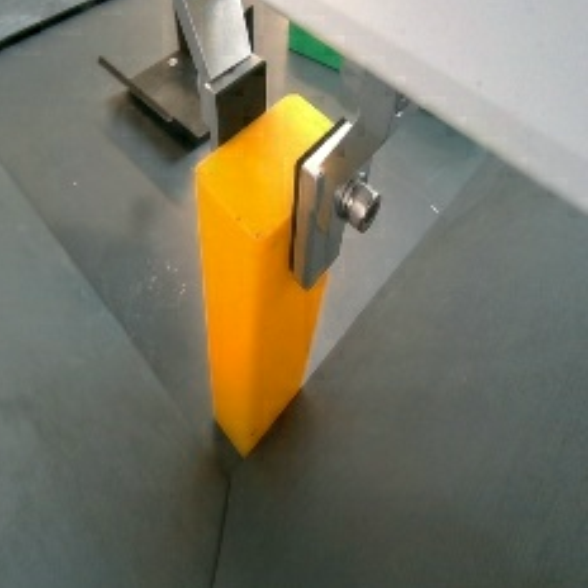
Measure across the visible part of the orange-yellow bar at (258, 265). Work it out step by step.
Real size ≈ 14.4 cm
Edge pixels: (253, 447), (263, 118)
Size in pixels = √((263 − 253)² + (447 − 118)²) = 329 px
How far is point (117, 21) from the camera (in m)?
0.516
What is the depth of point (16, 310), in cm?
22.5
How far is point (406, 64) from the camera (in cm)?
7.3
